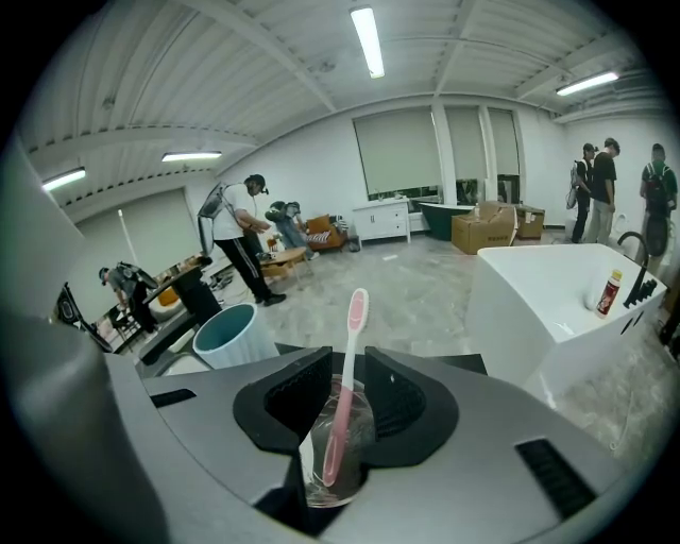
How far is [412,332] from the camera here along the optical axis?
1.10m

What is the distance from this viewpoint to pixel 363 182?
2950 millimetres

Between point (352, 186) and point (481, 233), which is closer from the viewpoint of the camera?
point (481, 233)

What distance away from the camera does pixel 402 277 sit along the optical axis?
1.79 metres

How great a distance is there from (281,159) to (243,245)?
2703 millimetres

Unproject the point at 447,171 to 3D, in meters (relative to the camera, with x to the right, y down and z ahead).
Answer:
(1.804, -1.838, 2.408)

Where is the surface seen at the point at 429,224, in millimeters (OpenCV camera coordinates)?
(1415, -824, 2617)

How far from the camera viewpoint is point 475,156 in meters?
2.21

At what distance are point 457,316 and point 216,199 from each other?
236.3 cm

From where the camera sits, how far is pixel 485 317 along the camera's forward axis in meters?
0.71

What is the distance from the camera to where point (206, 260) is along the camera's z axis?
3271mm

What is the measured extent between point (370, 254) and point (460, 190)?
2.26 metres

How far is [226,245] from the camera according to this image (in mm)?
1392

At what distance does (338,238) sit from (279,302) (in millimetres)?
1590

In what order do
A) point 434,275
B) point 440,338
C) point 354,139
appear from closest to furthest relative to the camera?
point 440,338, point 434,275, point 354,139

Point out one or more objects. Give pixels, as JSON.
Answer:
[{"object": "clear plastic cup", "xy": [337, 447]}, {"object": "pink toothbrush", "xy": [346, 372]}]

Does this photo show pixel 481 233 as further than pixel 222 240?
Yes

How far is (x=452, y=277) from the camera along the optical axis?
1.56m
